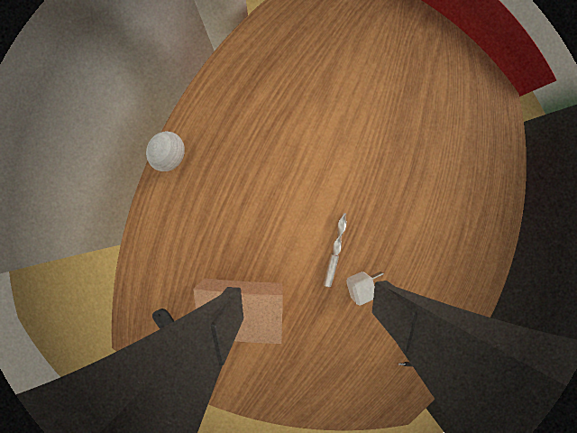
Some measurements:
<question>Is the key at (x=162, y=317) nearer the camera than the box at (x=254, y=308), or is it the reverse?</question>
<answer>the box</answer>
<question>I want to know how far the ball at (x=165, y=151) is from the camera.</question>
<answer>roughly 15.0 cm</answer>
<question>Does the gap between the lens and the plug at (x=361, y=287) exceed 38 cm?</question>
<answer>no</answer>
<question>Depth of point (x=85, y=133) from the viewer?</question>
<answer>roughly 24.3 cm</answer>
